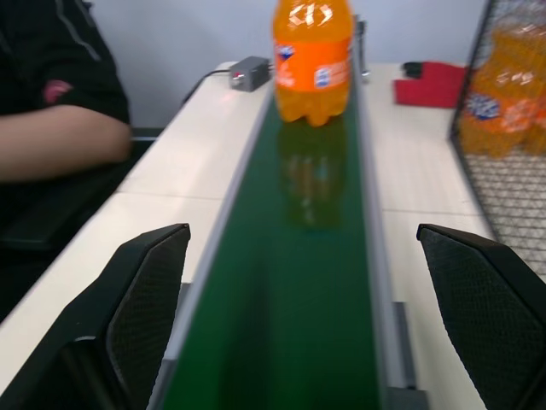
Tell me the distance from the viewpoint to the small grey box at [249, 72].

509 mm

Which lies at the greater depth: the bottle at [313, 60] or the point at [72, 107]?

the point at [72, 107]

depth of the point at [343, 133]

281 mm

From where the camera sits, does the point at [504, 25] lie nearer than the point at [423, 228]? Answer yes or no.

no

